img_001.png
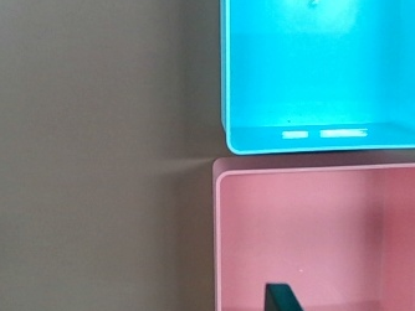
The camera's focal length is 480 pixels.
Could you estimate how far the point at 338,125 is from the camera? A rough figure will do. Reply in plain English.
Around 61cm.
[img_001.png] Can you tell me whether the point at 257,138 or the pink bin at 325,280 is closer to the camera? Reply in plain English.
The point at 257,138 sits closer.
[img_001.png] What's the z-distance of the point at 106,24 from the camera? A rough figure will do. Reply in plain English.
Somewhere near 55cm.
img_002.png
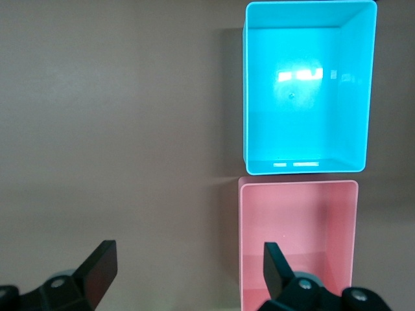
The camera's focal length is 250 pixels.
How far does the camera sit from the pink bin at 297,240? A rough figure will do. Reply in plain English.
It's roughly 62cm from the lens.
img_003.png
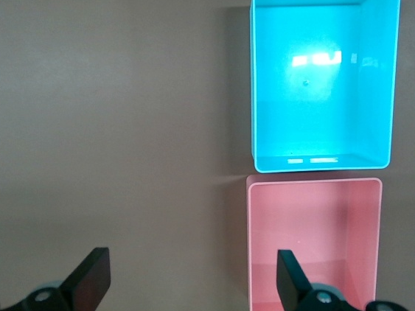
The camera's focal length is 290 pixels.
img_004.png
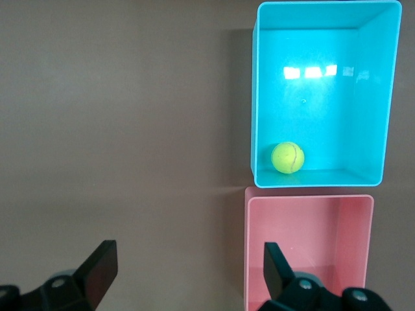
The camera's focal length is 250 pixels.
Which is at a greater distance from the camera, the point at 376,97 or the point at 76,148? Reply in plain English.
That's the point at 76,148.
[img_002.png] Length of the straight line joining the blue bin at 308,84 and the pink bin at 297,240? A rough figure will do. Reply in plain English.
My estimate is 38cm.
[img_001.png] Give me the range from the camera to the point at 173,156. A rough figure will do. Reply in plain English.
The depth is 60cm.
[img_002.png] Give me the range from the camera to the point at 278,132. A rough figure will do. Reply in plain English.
Maybe 59cm.
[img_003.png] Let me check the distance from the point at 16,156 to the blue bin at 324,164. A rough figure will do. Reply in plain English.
About 61cm.
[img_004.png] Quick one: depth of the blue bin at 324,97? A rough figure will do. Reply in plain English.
54cm or so.
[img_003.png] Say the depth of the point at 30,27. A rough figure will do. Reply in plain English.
The camera is 56cm from the point at 30,27.
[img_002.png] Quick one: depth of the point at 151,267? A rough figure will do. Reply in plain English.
That's 63cm.
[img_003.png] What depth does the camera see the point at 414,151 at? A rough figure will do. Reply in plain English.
Approximately 58cm.
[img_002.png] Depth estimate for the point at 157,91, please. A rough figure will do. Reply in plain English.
The depth is 57cm.
